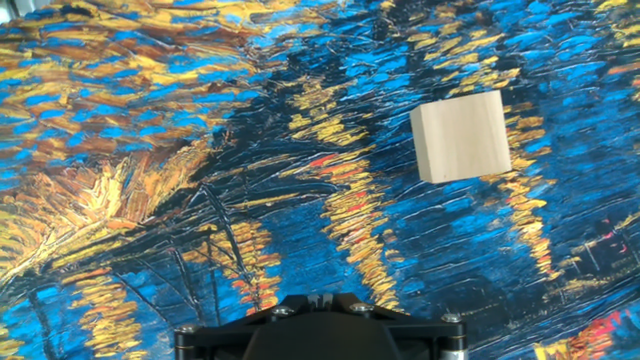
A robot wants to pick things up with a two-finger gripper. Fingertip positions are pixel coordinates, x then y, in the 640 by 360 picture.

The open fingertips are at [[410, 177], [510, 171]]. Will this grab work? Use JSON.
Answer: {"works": true}

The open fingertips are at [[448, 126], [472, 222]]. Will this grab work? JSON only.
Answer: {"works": false, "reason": "finger_hits_object"}

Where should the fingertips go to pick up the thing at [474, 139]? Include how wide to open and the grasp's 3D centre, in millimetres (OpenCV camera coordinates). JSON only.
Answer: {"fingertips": [[445, 93], [469, 183]], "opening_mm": 76, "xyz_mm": [108, -39, 366]}

